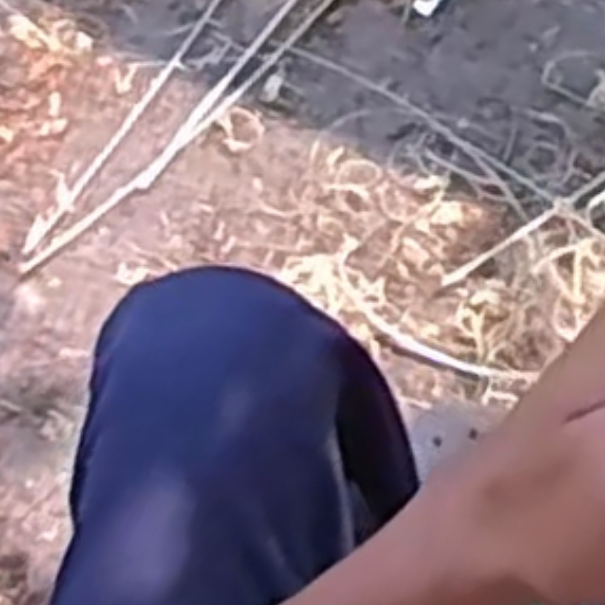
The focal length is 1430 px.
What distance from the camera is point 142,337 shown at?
64.9 centimetres

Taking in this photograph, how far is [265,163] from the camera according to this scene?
134.7 cm

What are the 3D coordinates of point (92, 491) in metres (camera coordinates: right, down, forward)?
(-0.091, 0.082, 0.643)

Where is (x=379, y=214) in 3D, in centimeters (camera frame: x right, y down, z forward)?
(7.0, -8.0, 129.6)

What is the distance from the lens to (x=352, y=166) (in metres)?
1.330

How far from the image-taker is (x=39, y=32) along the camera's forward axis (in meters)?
1.430

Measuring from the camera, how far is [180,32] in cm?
143.1

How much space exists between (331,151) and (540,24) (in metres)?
0.249

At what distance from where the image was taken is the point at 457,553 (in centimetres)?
33.2

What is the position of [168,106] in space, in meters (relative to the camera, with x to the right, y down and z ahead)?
(-0.130, -0.190, 1.397)

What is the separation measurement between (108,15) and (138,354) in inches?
33.99

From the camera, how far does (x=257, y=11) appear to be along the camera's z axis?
1.440 m

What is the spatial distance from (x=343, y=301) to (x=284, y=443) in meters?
0.621

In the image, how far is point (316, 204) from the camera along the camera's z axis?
1315 mm

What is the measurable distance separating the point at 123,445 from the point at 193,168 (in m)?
0.741

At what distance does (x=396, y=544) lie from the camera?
35.7 cm

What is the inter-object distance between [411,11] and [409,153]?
0.175 m
